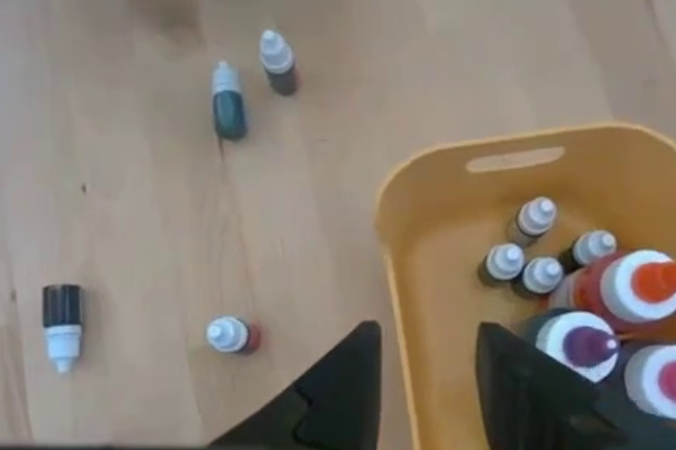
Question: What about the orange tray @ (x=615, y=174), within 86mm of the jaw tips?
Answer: No

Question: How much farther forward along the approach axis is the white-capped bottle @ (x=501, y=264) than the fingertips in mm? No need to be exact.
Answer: Approximately 147mm

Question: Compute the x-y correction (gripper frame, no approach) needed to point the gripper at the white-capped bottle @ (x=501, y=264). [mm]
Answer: Right by 47mm; down by 32mm

